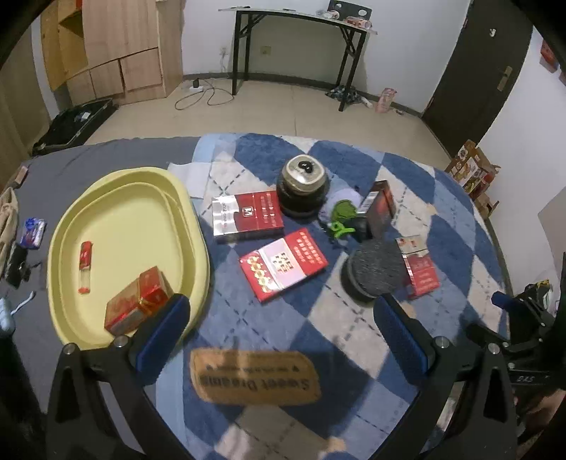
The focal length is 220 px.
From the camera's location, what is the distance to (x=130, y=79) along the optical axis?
41.28 inches

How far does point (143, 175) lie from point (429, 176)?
521 mm

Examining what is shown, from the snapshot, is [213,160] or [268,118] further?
[268,118]

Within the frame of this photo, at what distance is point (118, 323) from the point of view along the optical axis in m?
0.164

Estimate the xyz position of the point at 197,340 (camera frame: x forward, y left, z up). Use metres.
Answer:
(0.209, 0.093, -0.121)

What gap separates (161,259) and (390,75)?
2248 mm

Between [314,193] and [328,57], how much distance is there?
1885mm

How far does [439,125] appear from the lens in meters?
1.505

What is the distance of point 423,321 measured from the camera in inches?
8.89

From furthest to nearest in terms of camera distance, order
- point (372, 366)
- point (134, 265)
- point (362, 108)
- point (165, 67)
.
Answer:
point (362, 108) → point (165, 67) → point (134, 265) → point (372, 366)

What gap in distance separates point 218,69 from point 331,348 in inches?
82.55

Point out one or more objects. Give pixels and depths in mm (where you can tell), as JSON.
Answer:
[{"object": "red lighter", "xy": [85, 267]}, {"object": "black disc", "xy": [377, 268], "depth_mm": 209}, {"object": "yellow oval tray", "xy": [188, 226], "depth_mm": 237}, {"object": "dark pack", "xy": [380, 207], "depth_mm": 264}, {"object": "red box", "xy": [138, 306], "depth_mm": 174}, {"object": "green clip", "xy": [343, 231], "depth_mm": 242}]

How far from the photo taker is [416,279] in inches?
9.51

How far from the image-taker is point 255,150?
0.339 m

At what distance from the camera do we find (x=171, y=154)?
32.5 cm

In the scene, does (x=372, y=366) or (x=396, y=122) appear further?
(x=396, y=122)

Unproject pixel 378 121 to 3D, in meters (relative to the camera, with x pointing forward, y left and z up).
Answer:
(1.473, -0.793, 0.904)

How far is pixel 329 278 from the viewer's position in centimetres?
25.7
